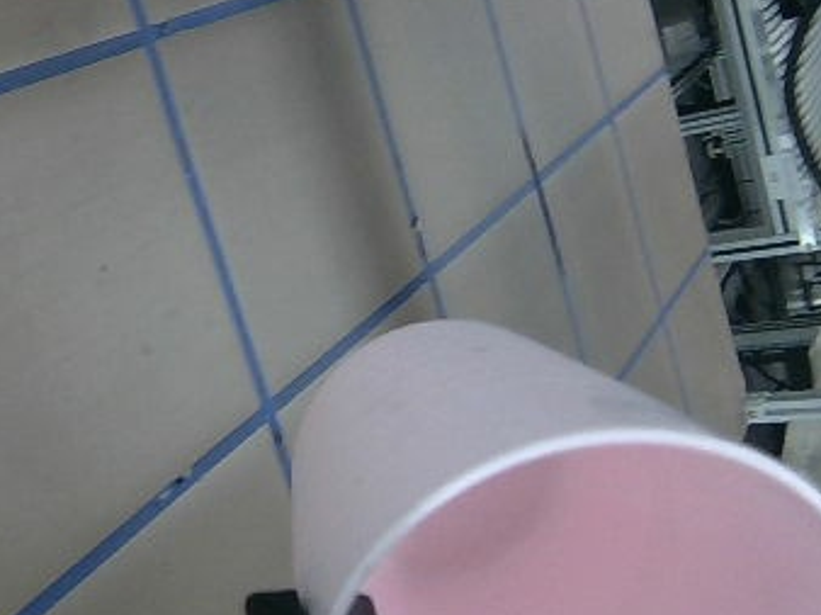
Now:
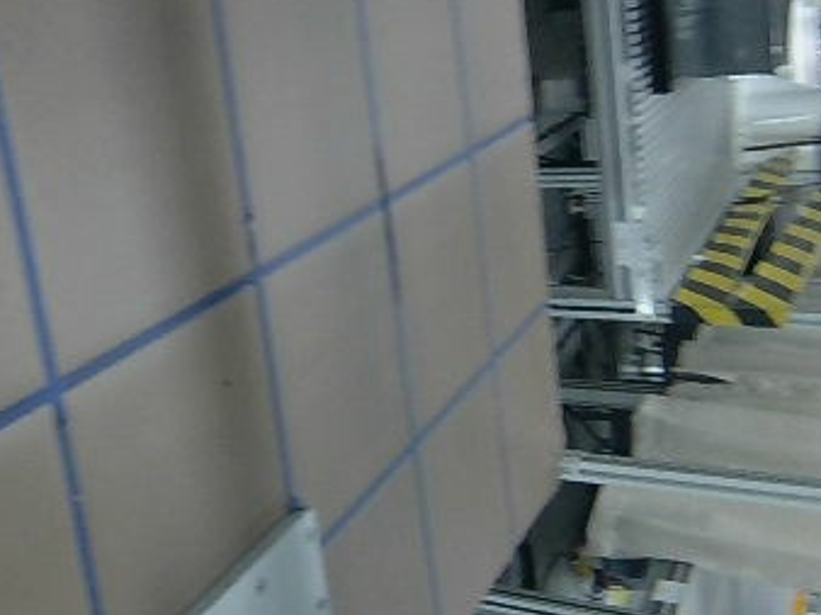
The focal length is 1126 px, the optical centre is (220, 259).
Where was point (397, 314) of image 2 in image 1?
[564, 288]
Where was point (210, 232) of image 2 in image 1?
[383, 240]
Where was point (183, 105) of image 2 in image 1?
[343, 127]
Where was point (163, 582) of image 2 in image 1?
hidden
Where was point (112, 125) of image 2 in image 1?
[285, 158]
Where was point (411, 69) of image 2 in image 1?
[544, 47]
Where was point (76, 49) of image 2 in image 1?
[245, 96]
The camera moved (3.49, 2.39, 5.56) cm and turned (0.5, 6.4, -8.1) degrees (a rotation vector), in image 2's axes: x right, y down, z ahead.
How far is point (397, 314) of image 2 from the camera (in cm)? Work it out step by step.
Same point in image 1: (564, 288)
Lens distortion: small
Without the rotation = (564, 288) rotated by (-0.5, -6.4, 8.1) degrees = (423, 335)
Shift in x = 423 - 397 = 26 px
Pixels from centre = 423 - 220 = 203 px
Depth = (focal length × move right - pixels from centre × move ahead) / shift = (1126 × 3.49 - 203 × 5.56) / 26 = (3929.74 - 1128.68) / 26 = 2801.06 / 26 = 107.7 cm
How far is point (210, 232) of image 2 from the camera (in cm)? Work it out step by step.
Same point in image 1: (383, 240)
Lens distortion: small
Without the rotation = (383, 240) rotated by (-0.5, -6.4, 8.1) degrees = (257, 264)
Shift in x = 257 - 210 = 47 px
Pixels from centre = 257 - 220 = 37 px
Depth = (focal length × move right - pixels from centre × move ahead) / shift = (1126 × 3.49 - 37 × 5.56) / 47 = (3929.74 - 205.72) / 47 = 3724.02 / 47 = 79.2 cm
